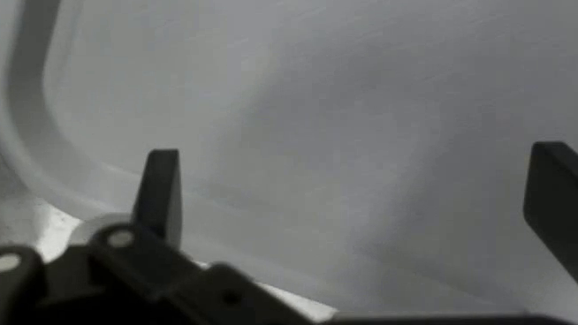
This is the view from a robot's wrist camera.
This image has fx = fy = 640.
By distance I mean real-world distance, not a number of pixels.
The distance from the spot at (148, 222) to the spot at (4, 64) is 0.141 m.
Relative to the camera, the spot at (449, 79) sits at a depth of 0.246 m.
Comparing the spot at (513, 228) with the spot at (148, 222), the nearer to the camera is the spot at (148, 222).
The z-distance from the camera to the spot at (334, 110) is 0.255 m.
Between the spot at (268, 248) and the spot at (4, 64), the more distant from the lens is the spot at (268, 248).
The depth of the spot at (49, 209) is 0.288 m.
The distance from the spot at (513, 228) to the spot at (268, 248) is 0.103 m.
